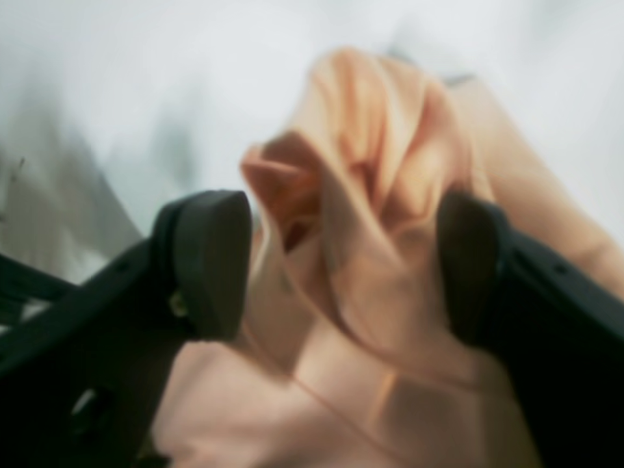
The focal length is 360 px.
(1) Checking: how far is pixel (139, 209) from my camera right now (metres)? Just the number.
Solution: 0.232
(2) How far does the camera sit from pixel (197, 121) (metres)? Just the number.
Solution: 0.210
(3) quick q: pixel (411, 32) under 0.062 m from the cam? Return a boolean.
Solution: false
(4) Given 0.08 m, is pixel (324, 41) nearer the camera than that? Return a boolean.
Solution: false
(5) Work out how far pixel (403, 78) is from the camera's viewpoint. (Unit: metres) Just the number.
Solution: 0.144
